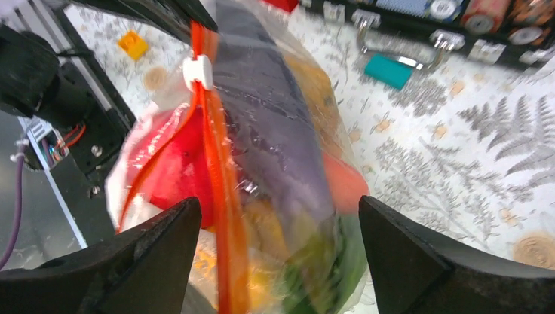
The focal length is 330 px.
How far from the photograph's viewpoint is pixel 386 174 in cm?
35.8

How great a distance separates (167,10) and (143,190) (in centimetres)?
7.9

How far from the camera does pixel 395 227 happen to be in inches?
4.03

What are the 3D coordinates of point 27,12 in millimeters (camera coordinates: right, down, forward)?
(-452, -262, 593)

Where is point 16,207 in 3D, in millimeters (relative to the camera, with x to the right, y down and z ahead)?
(-349, 68, 433)

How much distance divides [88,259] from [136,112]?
42.4 centimetres

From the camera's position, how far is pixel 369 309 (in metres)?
0.316

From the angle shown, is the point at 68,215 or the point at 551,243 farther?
the point at 68,215

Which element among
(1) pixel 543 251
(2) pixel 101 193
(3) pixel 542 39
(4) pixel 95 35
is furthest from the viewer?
(4) pixel 95 35

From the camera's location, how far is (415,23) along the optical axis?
0.372 meters

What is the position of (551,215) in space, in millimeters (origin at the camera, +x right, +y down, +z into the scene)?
(266, 57, 309)

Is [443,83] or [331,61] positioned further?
[331,61]

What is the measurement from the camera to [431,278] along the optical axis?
77 millimetres

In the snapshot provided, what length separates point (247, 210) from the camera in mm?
132

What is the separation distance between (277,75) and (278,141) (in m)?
0.043

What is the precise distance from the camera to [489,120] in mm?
353

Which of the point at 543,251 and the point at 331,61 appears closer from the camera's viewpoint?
the point at 543,251

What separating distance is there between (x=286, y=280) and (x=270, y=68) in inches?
4.21

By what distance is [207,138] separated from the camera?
136mm

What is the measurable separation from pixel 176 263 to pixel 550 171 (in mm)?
375

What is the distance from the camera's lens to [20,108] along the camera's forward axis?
0.378 meters

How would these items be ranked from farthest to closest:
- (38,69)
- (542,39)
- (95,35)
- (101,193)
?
(95,35) → (101,193) → (38,69) → (542,39)

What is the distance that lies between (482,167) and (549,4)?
18.7cm
